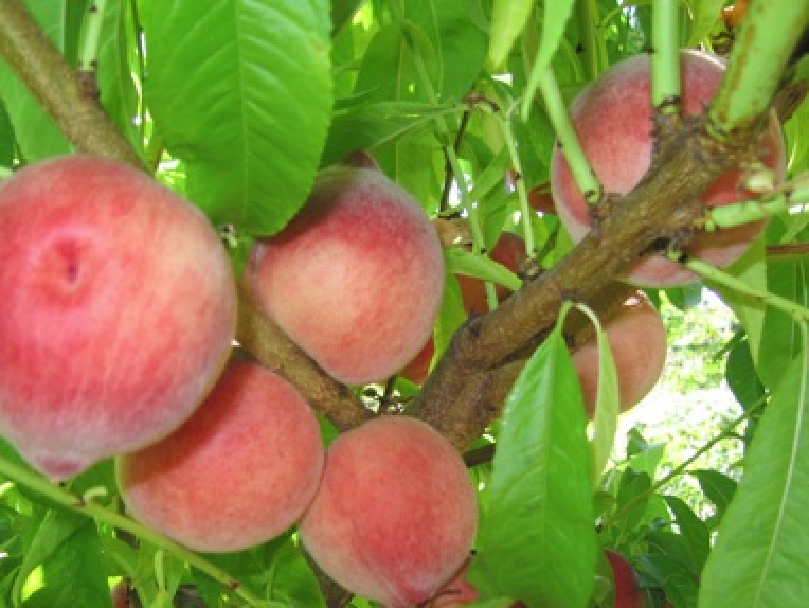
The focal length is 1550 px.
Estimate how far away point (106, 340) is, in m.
0.370
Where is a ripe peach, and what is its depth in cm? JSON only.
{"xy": [83, 310], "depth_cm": 36.7}
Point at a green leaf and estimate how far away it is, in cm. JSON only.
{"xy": [771, 547], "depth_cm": 44.6}
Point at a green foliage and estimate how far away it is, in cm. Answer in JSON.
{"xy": [543, 494], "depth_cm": 44.6}
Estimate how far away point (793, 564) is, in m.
0.443
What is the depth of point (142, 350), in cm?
37.3
